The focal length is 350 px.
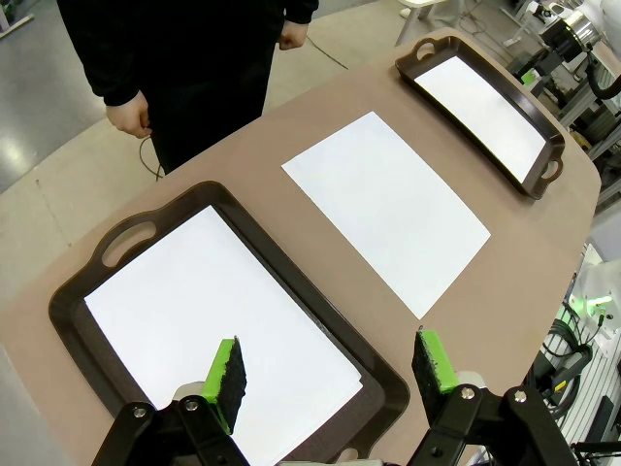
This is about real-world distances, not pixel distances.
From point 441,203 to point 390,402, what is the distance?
0.32 m

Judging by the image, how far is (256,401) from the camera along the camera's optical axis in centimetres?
38.2

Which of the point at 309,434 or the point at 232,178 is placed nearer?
the point at 309,434

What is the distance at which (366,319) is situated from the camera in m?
0.45

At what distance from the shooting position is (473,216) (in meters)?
0.55

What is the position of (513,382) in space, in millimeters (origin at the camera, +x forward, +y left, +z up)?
(464, -311, -208)

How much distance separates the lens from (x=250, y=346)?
404 millimetres

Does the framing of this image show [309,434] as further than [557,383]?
No

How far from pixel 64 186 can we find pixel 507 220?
65.24 inches

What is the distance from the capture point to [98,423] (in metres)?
0.33

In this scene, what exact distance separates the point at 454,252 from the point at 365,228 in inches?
5.94

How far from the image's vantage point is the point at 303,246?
1.527 feet

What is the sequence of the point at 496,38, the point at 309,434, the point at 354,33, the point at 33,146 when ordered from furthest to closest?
1. the point at 496,38
2. the point at 354,33
3. the point at 33,146
4. the point at 309,434

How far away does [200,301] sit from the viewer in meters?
0.41

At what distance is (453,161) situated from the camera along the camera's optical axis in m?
0.58

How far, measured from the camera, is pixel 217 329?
0.40 m

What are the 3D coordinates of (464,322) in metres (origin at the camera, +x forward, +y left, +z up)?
(0.479, -0.219, -0.108)

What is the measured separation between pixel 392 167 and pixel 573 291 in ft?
1.99

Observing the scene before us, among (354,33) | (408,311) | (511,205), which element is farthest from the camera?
(354,33)

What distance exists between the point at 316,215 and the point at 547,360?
62.1cm

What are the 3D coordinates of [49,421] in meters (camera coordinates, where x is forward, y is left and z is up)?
(0.308, 0.334, -0.216)

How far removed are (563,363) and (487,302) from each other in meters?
0.36
